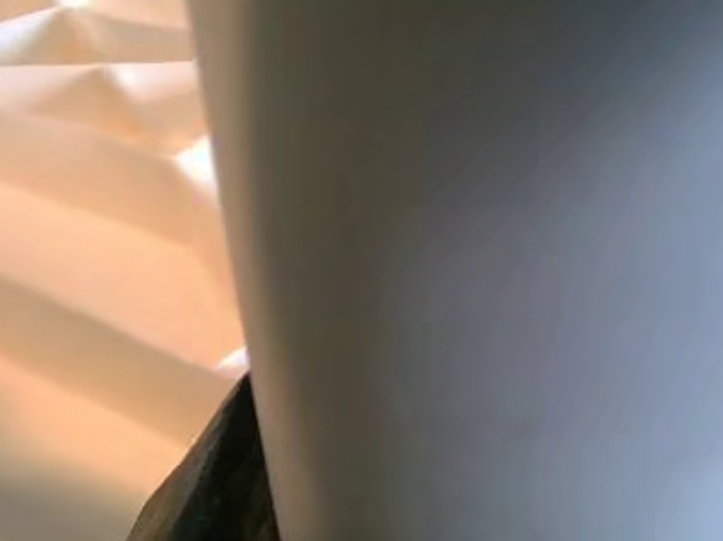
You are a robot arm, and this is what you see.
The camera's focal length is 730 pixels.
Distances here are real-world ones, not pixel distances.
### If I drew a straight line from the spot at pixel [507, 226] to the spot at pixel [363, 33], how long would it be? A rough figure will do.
Approximately 16 mm.

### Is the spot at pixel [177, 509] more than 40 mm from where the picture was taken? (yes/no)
Yes.

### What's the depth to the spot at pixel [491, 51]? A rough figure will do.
Approximately 46 mm.

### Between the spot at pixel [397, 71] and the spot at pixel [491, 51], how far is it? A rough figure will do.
Approximately 6 mm.

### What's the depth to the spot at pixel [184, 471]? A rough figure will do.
Approximately 66 mm.

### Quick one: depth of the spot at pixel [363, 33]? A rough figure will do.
Approximately 47 mm.

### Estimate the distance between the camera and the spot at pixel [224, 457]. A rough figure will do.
Approximately 65 mm.

